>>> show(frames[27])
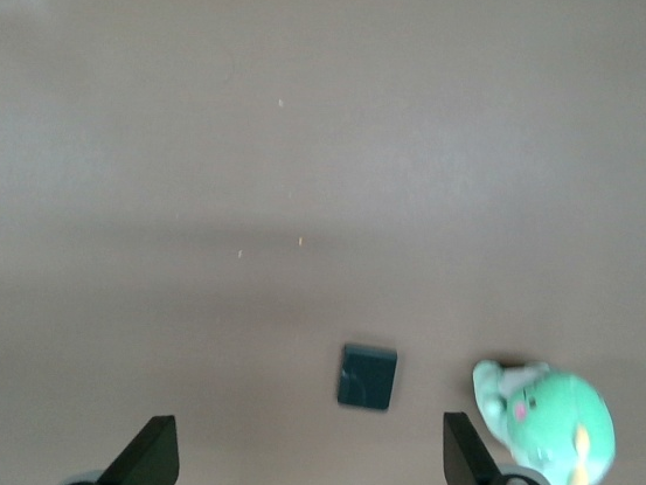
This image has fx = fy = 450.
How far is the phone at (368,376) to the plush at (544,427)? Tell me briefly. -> Looks like 23.4 cm.
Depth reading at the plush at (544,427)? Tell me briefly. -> It's about 43.0 cm away.
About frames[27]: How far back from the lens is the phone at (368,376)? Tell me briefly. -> Roughly 60.3 cm.
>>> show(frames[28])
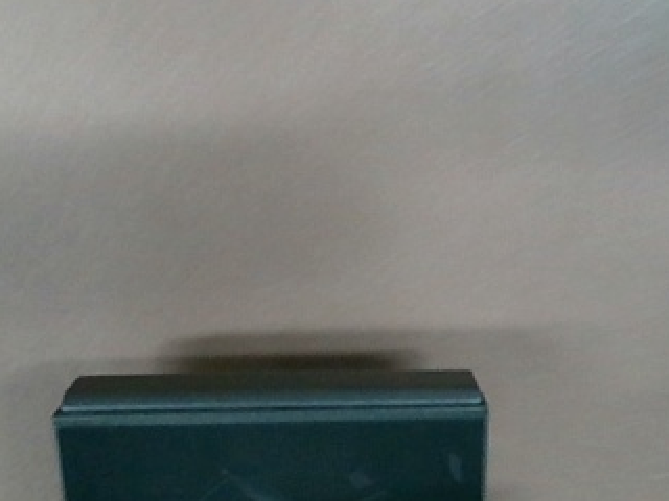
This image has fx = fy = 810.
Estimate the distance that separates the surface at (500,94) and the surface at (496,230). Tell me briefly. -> About 2.6 cm, straight-line.
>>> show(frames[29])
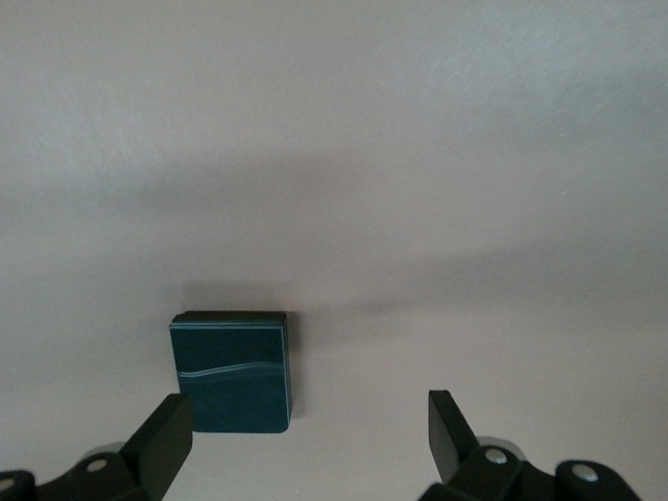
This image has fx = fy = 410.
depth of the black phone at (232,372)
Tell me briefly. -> The camera is 25.1 cm from the black phone at (232,372).
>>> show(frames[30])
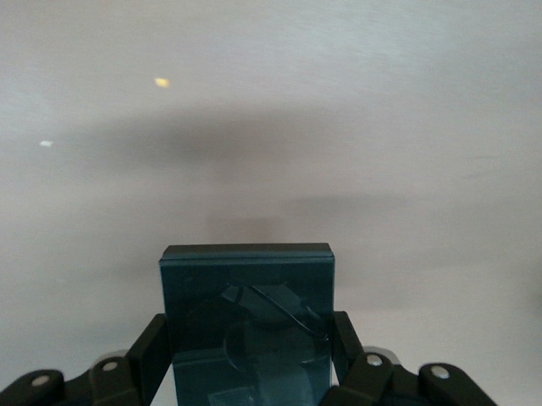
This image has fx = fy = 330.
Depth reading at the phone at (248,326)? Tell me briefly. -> The camera is 13.5 cm from the phone at (248,326).
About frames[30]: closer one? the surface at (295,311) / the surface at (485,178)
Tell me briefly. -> That would be the surface at (295,311).
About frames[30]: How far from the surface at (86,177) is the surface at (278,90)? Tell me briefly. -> About 13.1 cm.
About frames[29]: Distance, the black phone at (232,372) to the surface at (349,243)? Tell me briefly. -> Just about 10.8 cm.
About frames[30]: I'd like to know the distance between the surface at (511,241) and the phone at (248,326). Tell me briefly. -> Close to 18.5 cm.
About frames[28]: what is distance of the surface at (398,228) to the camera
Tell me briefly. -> About 15.8 cm.
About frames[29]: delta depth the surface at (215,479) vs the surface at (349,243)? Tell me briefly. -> Roughly 5.9 cm.
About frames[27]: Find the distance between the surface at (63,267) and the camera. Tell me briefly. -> I'd estimate 63.4 cm.
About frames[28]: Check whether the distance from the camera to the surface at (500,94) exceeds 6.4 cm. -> yes
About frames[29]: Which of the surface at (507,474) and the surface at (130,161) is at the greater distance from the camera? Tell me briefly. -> I'd go with the surface at (130,161).
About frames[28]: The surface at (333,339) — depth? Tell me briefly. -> About 16.2 cm from the camera.
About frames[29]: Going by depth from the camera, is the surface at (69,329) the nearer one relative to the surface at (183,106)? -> no
